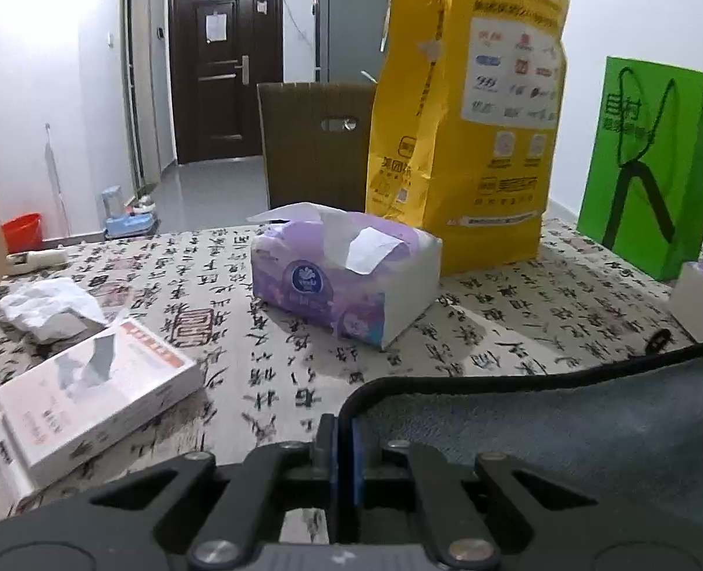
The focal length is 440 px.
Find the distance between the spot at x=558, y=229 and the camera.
From the viewpoint of this photo, the spot at x=558, y=229 is 0.572 meters away.
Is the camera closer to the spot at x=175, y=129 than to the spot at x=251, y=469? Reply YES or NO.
NO
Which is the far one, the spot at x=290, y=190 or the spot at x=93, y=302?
Between the spot at x=290, y=190 and the spot at x=93, y=302, the more distant from the lens is the spot at x=290, y=190.
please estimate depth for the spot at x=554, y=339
The spot at x=554, y=339 sits 0.331 meters from the camera.
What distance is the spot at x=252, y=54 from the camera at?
From the lens, the spot at x=252, y=54 is about 3.818 meters away.
